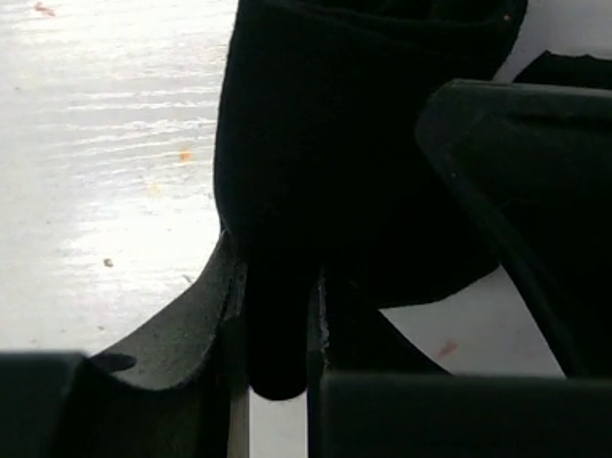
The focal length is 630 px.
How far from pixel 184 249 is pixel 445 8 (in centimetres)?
10.5

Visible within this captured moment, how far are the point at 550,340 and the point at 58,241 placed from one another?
0.151 m

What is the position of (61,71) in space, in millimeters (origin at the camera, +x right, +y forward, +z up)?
(-69, 175, 45)

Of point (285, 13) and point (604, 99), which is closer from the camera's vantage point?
point (604, 99)

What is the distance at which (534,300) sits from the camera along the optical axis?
0.093 meters

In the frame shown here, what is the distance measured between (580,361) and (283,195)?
0.193 ft

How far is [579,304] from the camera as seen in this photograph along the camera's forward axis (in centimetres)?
9.0

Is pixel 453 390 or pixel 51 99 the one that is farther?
pixel 51 99

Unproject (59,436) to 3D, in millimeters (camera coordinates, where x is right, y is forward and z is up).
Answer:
(-15, 41, -13)

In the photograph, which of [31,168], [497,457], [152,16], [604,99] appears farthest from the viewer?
[31,168]

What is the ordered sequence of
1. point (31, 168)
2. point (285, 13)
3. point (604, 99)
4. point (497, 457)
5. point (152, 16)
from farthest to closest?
1. point (31, 168)
2. point (152, 16)
3. point (285, 13)
4. point (604, 99)
5. point (497, 457)

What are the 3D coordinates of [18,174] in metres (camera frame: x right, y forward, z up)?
(-0.087, 0.188, 0.016)

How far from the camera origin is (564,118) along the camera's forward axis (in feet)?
0.274

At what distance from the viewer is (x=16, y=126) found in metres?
0.183

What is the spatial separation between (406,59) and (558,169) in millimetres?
35

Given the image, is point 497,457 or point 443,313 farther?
point 443,313

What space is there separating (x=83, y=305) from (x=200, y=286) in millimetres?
105

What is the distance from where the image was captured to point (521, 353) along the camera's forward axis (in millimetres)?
178

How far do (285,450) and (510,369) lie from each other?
0.075m

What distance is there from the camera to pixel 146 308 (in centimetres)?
19.6

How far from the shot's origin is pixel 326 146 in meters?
0.115

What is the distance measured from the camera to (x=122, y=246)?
0.623 feet

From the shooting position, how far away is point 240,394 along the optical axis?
10.2cm
